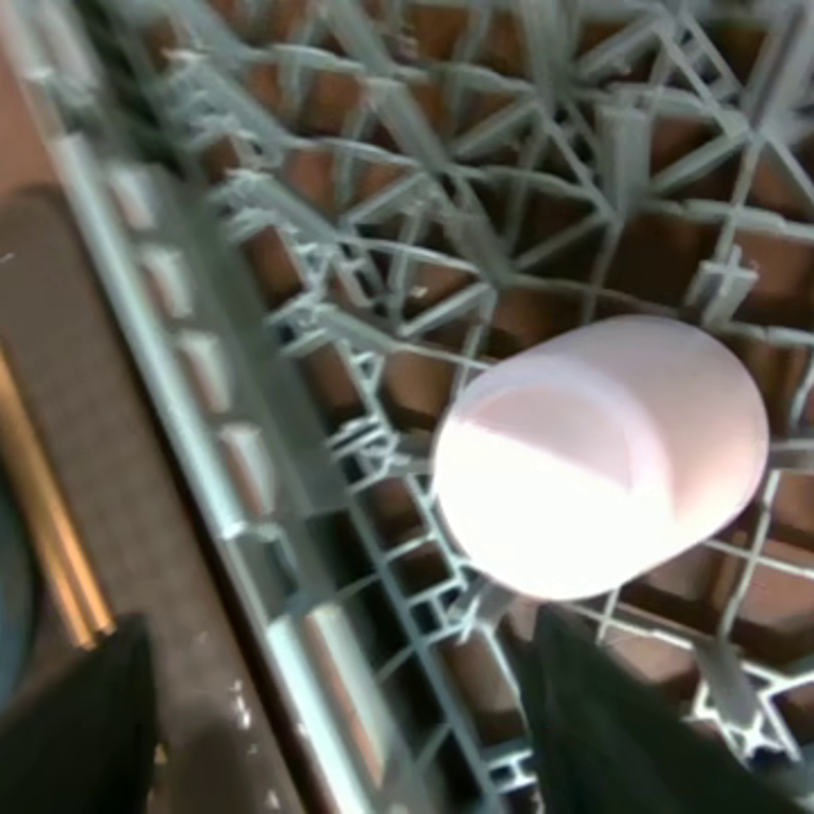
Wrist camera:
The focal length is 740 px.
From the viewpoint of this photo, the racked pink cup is 157 mm away.
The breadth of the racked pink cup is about 54 mm.
